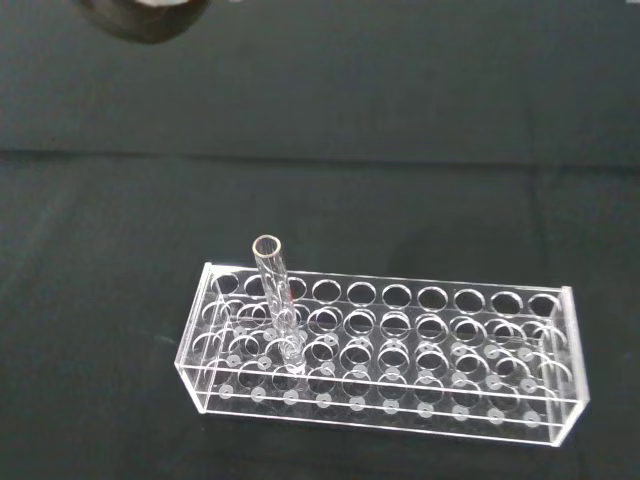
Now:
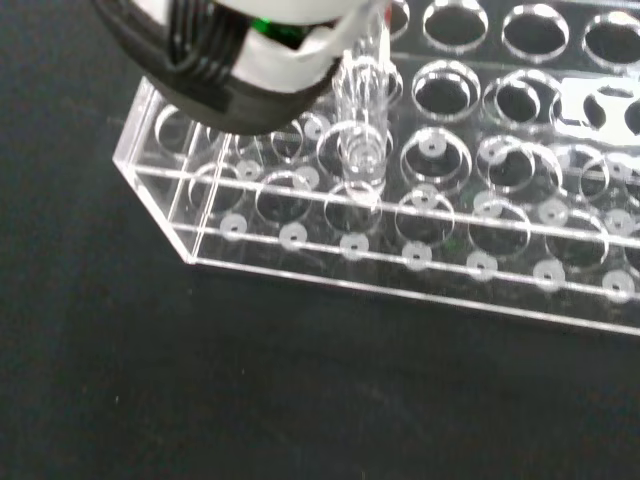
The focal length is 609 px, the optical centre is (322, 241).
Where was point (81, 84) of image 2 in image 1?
[139, 317]
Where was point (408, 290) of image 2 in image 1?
[320, 419]
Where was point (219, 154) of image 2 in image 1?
[218, 354]
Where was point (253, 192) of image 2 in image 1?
[236, 373]
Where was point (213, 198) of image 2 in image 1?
[214, 376]
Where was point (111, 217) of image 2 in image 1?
[158, 391]
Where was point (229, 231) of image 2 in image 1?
[224, 393]
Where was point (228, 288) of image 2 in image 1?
[224, 425]
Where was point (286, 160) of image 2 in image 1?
[253, 355]
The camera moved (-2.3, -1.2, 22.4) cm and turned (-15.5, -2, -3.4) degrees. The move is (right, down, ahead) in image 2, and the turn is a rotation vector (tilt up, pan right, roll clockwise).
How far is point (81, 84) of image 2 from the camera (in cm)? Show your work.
Match in image 1: (139, 317)
Lens distortion: small
Corrected for the turn = (139, 317) rotated by (15.5, 2, 3.4) degrees = (162, 141)
Shift in x = 162 - 81 = 81 px
Pixels from centre = 162 - 322 = -160 px
Depth = (focal length * move right - pixels from centre * move ahead) / shift = (609 * (-2.3) - (-160) * 22.4) / 81 = (-1400.7 - (-3584)) / 81 = 2183.3 / 81 = 27.0 cm
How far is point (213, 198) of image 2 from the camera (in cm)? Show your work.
Match in image 1: (214, 376)
Lens distortion: small
Corrected for the turn = (214, 376) rotated by (15.5, 2, 3.4) degrees = (235, 203)
Shift in x = 235 - 213 = 22 px
Pixels from centre = 235 - 322 = -87 px
Depth = (focal length * move right - pixels from centre * move ahead) / shift = (609 * (-2.3) - (-87) * 22.4) / 22 = (-1400.7 - (-1948.8)) / 22 = 548.1 / 22 = 24.9 cm
